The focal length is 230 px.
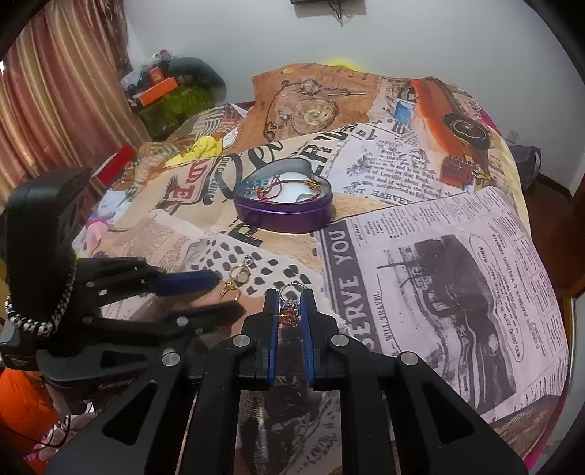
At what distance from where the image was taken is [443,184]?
230 mm

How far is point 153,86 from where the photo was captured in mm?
1062

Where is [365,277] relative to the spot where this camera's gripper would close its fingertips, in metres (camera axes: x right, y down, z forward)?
(0.065, -0.007, 0.045)

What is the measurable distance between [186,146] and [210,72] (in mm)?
831

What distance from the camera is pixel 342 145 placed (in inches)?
11.83

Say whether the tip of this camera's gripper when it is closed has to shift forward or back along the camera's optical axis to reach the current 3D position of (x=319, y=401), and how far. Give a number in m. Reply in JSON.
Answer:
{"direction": "back", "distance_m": 0.025}

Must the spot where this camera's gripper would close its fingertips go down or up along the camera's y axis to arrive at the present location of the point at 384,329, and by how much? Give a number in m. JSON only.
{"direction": "down", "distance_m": 0.025}

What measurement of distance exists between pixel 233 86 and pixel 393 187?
67.11 inches

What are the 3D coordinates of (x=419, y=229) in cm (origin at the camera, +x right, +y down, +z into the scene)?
(13.3, -1.2, 19.5)

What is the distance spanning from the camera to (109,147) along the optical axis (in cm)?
127.9

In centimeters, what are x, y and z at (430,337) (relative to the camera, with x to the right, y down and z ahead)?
(9.9, 6.5, 12.0)

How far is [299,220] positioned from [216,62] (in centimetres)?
175.8

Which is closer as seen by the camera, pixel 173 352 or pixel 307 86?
pixel 173 352

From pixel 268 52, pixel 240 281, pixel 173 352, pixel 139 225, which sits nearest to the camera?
pixel 173 352

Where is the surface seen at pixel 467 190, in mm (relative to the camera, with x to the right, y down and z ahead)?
(235, -65, 215)

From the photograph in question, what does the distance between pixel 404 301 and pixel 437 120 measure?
0.570 meters

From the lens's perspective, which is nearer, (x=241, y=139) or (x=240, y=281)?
(x=240, y=281)

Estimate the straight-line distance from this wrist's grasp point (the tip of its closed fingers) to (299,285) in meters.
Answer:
0.046

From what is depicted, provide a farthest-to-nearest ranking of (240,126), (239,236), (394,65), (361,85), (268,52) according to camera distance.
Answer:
(268,52), (394,65), (240,126), (361,85), (239,236)

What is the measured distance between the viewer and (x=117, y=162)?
36.70 inches

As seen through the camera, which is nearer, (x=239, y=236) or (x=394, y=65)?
(x=239, y=236)

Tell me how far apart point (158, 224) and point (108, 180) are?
1038 mm

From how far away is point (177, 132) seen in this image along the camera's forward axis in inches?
40.85

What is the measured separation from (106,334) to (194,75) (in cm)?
176.6

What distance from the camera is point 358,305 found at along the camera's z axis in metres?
0.159

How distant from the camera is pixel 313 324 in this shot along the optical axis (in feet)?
0.293

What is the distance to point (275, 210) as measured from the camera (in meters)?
0.213
